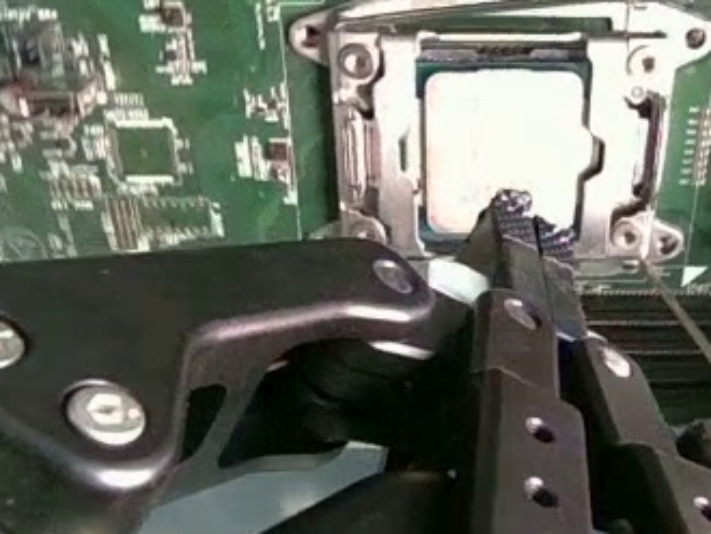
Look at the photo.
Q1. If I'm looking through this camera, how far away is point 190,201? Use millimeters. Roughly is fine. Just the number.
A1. 237

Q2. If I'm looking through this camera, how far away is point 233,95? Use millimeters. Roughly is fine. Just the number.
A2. 223

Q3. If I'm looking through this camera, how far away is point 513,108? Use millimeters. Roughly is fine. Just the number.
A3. 208

